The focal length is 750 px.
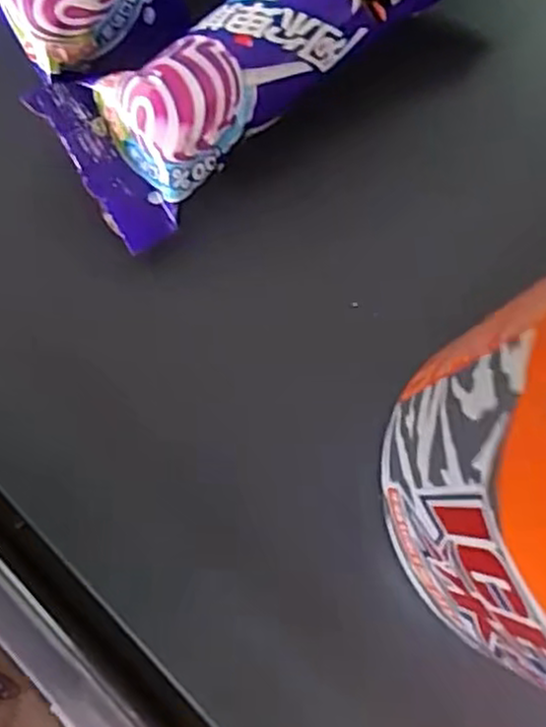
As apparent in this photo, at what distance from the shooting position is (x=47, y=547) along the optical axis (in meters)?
0.15

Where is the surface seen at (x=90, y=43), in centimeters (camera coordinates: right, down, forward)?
(-4.1, -7.2, 15.6)

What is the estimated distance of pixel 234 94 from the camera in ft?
0.48

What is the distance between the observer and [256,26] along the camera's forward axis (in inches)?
5.69

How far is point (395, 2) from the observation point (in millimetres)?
151

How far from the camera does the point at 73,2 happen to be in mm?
151

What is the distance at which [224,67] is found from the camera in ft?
0.47

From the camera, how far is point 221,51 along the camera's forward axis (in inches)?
5.68

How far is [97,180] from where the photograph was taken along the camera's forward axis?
0.15 m

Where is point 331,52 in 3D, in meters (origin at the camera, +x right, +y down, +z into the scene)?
(0.012, -0.066, 0.151)

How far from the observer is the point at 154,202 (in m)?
0.16

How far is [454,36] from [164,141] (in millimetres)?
81

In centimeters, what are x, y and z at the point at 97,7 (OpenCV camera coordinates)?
(-3.9, -7.8, 15.3)
